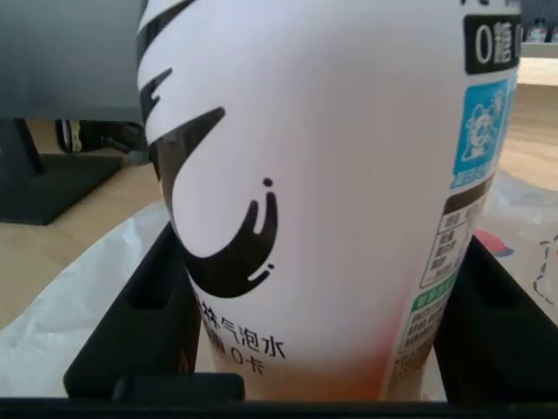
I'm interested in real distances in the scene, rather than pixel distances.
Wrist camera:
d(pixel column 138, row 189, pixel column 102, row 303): 400 millimetres.
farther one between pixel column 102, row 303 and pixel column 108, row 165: Pixel column 108, row 165.
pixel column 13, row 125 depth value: 483 millimetres.
